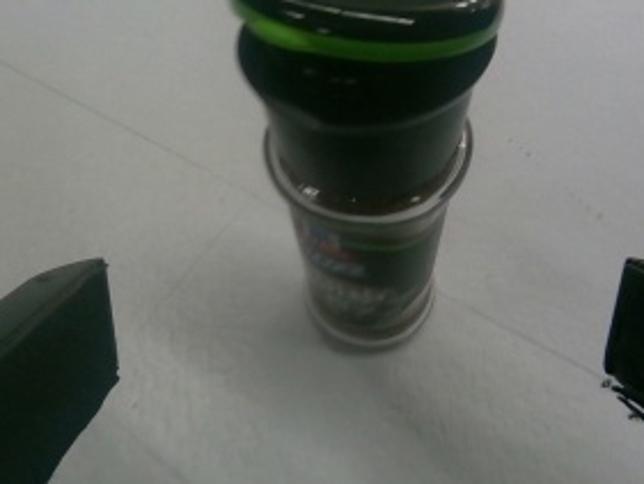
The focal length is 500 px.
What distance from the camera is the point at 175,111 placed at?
222mm

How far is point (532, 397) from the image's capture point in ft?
0.485

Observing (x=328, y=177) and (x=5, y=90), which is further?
(x=5, y=90)

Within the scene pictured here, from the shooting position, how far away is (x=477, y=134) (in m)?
0.200

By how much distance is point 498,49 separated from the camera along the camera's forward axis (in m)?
0.224

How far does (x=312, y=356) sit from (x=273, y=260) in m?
0.039

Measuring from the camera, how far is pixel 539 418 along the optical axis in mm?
145

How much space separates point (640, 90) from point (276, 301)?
0.172 m

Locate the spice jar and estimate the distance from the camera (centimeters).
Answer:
[367,186], 8.8 centimeters

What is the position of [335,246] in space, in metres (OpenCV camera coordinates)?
(0.003, 0.001, 0.106)

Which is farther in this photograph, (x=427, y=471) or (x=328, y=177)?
(x=427, y=471)

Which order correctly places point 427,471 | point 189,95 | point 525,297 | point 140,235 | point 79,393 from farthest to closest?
point 189,95
point 140,235
point 525,297
point 427,471
point 79,393

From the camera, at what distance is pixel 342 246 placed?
10.5 cm

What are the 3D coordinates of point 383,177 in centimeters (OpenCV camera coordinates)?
(1.1, -1.1, 8.6)

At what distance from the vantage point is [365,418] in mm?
148

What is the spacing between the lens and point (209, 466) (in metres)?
0.145

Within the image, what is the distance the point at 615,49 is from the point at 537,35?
0.108 feet
